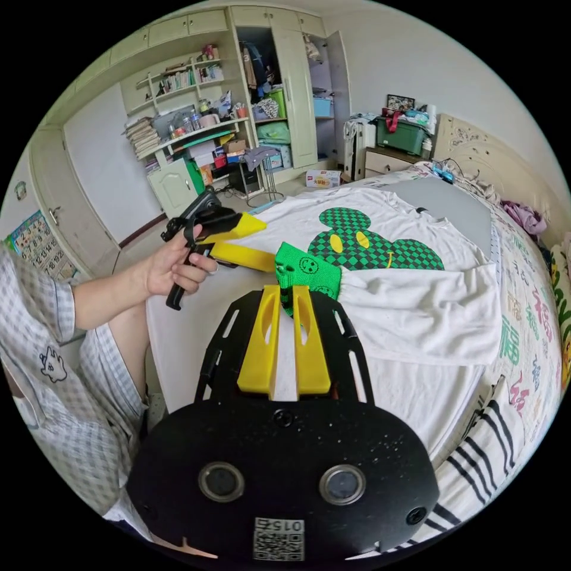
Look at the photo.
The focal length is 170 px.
Query: The point at 429,327 — depth? Give it in cm.
Result: Depth: 20.3 centimetres.
Query: How far from the camera would you say the point at 232,393 is? Give it in cm.
Result: It's about 5.6 centimetres away.
Query: What is the distance between the camera and the point at 244,140? Give it in cm.
Result: 155.0 centimetres from the camera.
Query: Camera-to-point at 357,234 range? Give it in cm.
Result: Looks like 36.6 centimetres.
Query: Which is the more faraway one, the point at 223,198 or the point at 182,332?
Result: Probably the point at 223,198.
Query: If I'm looking through this camera, how far away is the point at 338,251? Give it in cm.
Result: Approximately 33.1 centimetres.
